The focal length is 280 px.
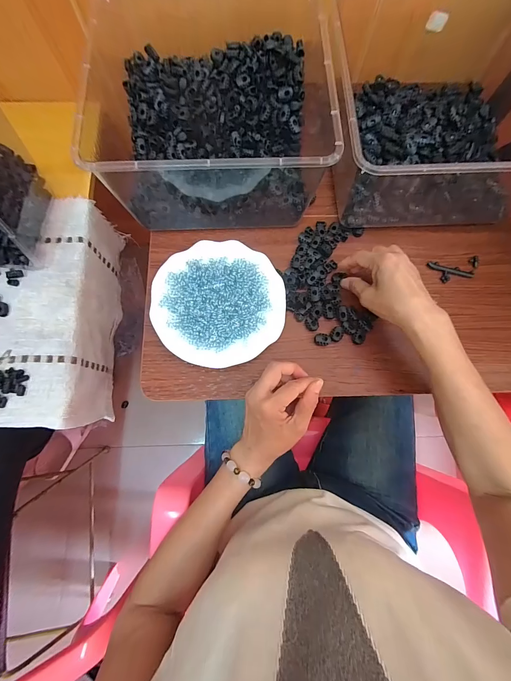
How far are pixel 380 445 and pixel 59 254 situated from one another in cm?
62.3

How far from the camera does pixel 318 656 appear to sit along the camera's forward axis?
186mm

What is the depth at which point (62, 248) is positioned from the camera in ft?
1.517

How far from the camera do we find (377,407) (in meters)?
0.507

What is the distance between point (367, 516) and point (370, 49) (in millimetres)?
731

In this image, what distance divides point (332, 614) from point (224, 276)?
1.194ft

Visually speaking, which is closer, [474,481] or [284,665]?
[284,665]

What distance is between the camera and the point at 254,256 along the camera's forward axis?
0.415 metres

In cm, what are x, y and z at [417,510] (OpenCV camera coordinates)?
(28.7, 30.1, 50.1)

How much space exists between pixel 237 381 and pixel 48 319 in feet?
1.012

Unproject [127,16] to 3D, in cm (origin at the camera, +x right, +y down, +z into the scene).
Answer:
(-18.9, -47.7, 41.8)

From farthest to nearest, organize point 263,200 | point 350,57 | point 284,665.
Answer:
1. point 350,57
2. point 263,200
3. point 284,665

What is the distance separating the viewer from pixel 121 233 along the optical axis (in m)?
0.587

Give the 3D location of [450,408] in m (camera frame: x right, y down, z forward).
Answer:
(0.226, 0.079, 0.328)

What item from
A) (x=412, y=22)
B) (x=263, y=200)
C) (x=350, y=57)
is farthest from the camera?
(x=350, y=57)

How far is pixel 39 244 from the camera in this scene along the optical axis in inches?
17.78

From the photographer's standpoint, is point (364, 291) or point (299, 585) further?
point (364, 291)

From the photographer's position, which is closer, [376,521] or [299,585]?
[299,585]

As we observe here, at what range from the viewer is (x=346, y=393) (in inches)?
15.48

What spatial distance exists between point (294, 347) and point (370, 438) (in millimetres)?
230

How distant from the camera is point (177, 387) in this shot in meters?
0.400

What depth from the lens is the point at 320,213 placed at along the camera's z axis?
0.457 m
